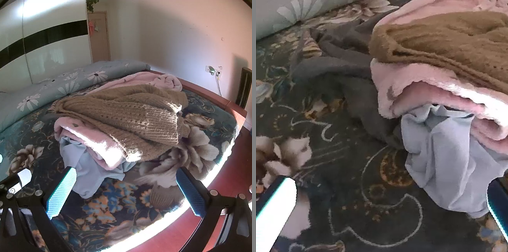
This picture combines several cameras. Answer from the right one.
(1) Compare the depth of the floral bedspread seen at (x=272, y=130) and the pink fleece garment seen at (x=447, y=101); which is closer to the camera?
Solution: The pink fleece garment
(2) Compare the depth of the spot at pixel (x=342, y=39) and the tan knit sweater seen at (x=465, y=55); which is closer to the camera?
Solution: The tan knit sweater seen at (x=465, y=55)
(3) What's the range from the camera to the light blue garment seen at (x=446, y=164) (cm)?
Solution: 19.8 cm
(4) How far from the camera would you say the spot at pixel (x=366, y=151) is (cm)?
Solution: 26.3 cm
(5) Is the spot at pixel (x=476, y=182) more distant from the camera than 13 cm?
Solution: Yes
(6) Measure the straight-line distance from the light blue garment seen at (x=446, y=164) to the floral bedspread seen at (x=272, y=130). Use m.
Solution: 0.229 m
